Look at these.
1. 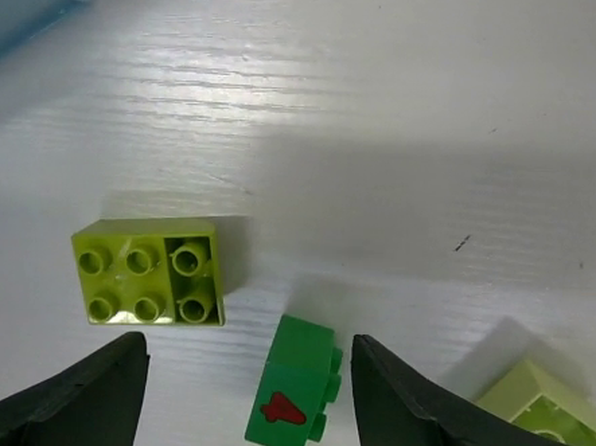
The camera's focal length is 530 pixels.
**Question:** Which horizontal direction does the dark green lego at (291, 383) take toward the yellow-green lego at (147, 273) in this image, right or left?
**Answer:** Left

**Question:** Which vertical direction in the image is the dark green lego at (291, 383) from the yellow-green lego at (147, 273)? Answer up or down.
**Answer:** Down

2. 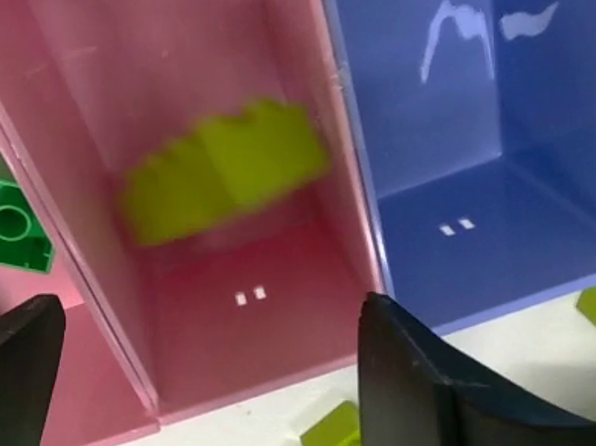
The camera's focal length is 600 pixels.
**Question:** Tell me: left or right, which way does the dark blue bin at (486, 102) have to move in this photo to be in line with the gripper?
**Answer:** Left

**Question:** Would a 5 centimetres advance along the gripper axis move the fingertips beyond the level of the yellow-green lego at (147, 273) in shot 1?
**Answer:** Yes

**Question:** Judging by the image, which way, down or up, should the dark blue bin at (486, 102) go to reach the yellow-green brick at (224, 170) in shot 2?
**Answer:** Down

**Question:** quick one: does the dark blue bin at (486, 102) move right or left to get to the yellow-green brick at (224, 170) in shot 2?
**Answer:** Left

